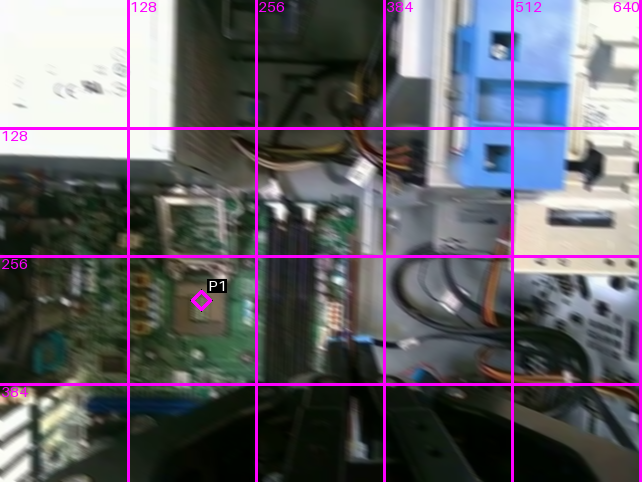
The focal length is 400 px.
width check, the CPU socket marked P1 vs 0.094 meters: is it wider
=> No.
